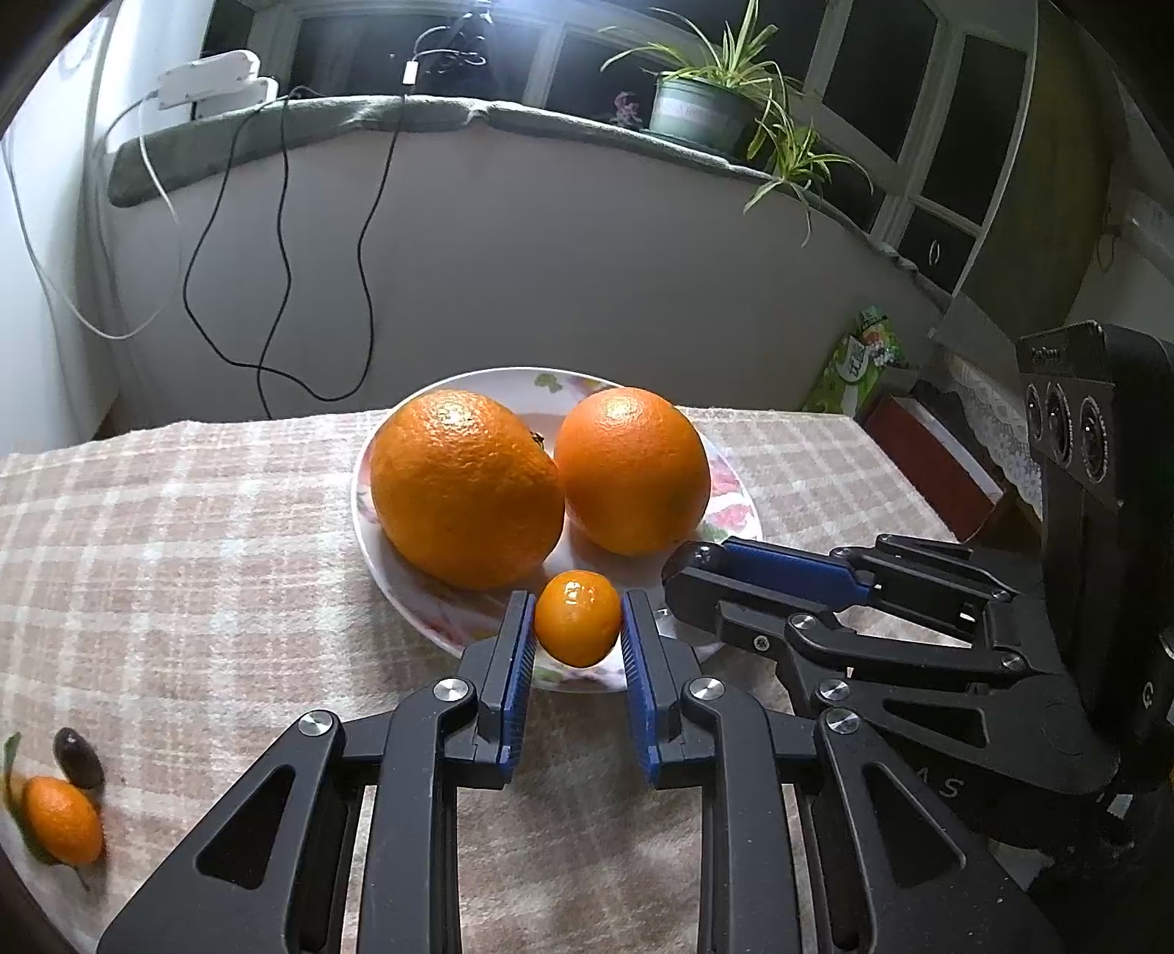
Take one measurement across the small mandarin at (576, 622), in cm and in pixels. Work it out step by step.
Real size ≈ 2.6 cm
Edge pixels: (566, 664), (589, 571)
Apparent size = √((589 - 566)² + (664 - 571)²) = 96 px
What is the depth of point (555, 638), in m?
0.11
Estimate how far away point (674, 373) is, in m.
0.68
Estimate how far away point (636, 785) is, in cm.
13.4
